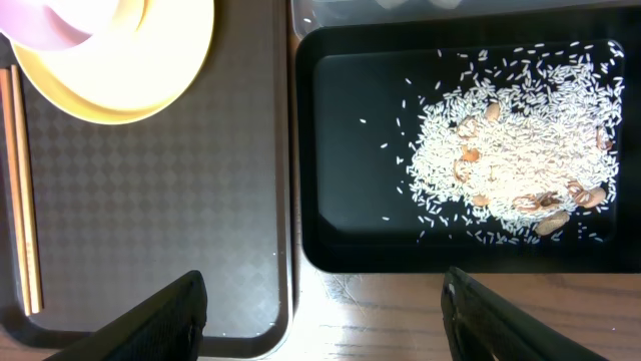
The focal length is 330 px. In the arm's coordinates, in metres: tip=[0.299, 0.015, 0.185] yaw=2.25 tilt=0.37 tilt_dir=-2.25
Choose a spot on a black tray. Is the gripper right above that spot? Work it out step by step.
Black tray: at (357, 60)
Where the gripper would land: (337, 204)
Offset right in the picture ≈ 0.017 m
Offset up in the picture ≈ 0.123 m
Picture right, in the arm's axes = (cos(yaw), sin(yaw)) = (cos(2.25), sin(2.25)) = (-0.628, 0.778)
Picture up, in the arm's axes = (-sin(yaw), cos(yaw)) = (-0.778, -0.628)
Move = offset right × picture right + offset up × picture up = 0.017 × (-0.628, 0.778) + 0.123 × (-0.778, -0.628) = (-0.106, -0.064) m
New position = tip + move = (0.299, 0.015) + (-0.106, -0.064) = (0.193, -0.049) m
Distance to move = √((-0.106)² + (-0.064)²) = 0.124 m
Lined up (within 0.02 m)? 0.124 ≥ 0.02, so no
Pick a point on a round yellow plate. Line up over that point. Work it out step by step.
Round yellow plate: at (112, 81)
Where the gripper would land: (337, 204)
Offset right in the picture ≈ -0.204 m
Offset up in the picture ≈ 0.109 m
Picture right, in the arm's axes = (cos(yaw), sin(yaw)) = (cos(2.25), sin(2.25)) = (-0.628, 0.778)
Picture up, in the arm's axes = (-sin(yaw), cos(yaw)) = (-0.778, -0.628)
Move = offset right × picture right + offset up × picture up = -0.204 × (-0.628, 0.778) + 0.109 × (-0.778, -0.628) = (0.043, -0.227) m
New position = tip + move = (0.299, 0.015) + (0.043, -0.227) = (0.342, -0.212) m
Distance to move = √(0.043² + (-0.227)²) = 0.231 m
Lined up already (within 0.02 m)? 0.231 ≥ 0.02, so no
